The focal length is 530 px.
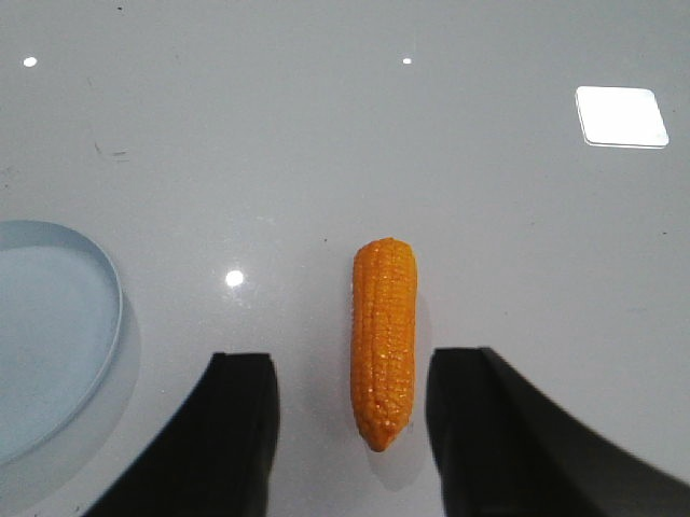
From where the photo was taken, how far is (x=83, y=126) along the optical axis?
48.0 centimetres

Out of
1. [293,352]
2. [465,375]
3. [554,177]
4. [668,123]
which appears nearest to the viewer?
[465,375]

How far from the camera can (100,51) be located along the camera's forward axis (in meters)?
0.540

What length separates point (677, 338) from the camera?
0.361m

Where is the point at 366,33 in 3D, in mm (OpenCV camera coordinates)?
(25, -220, 552)

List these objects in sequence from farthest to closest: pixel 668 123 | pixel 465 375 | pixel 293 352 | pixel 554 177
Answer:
pixel 668 123
pixel 554 177
pixel 293 352
pixel 465 375

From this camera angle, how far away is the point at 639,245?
0.403m

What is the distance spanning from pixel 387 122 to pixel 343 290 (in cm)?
17.7

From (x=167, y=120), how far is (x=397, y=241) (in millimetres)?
256

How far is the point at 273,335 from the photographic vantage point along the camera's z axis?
36.5cm

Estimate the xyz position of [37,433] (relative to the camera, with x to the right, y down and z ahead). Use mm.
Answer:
(-189, 116, 332)

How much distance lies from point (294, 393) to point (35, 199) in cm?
27.1

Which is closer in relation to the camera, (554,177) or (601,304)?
(601,304)

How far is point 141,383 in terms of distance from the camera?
13.68 inches

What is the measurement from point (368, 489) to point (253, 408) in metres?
0.247

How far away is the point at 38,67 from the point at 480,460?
58.5cm

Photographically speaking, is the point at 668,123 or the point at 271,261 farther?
the point at 668,123

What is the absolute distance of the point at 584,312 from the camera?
1.222ft

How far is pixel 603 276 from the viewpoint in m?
0.388

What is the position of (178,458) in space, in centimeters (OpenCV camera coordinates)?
(-2.5, 3.3, 8.4)

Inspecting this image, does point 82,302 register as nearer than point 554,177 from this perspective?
Yes

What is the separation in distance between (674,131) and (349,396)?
0.369 metres

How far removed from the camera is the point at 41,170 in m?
0.451
